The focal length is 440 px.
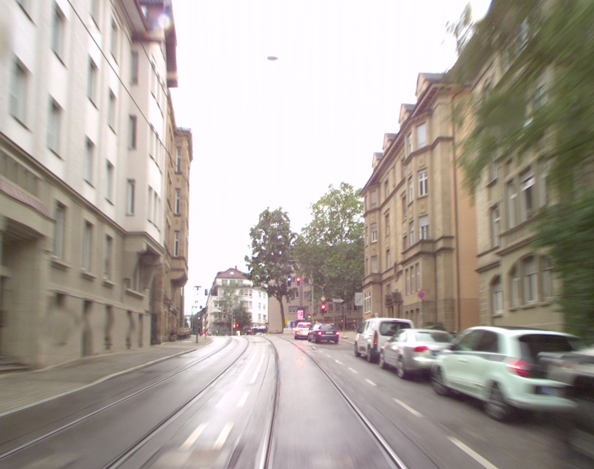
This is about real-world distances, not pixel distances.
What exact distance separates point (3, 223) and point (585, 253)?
13.9 metres

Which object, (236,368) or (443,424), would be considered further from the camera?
(236,368)

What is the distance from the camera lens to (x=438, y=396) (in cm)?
861

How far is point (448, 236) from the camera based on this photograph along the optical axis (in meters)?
29.2

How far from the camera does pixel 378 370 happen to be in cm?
1326

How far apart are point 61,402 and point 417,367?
8.40 meters

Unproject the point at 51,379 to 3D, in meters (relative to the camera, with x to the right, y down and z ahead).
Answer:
(-6.27, 3.63, 10.57)

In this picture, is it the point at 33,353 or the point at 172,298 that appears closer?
the point at 33,353

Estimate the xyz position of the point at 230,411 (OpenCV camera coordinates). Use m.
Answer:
(-1.13, 2.94, 6.96)

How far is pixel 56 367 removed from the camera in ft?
43.8

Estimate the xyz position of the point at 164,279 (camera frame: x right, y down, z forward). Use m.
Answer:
(-9.40, 3.22, 30.73)

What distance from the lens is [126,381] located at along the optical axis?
1087 centimetres

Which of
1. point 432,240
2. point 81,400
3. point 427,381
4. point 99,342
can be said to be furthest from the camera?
point 432,240

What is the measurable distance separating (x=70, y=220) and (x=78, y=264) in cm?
168

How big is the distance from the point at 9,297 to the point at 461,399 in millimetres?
13115

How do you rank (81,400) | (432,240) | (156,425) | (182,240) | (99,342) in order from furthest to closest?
(182,240) → (432,240) → (99,342) → (81,400) → (156,425)

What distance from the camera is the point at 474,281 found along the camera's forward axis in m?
28.6

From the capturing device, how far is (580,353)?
4.20 metres

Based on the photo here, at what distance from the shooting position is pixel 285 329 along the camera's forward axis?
74.6 meters

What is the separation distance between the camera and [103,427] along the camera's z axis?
5.89 metres

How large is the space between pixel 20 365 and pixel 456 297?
24.3 m

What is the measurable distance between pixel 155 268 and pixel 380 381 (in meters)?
18.2

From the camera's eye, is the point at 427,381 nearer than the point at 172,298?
Yes
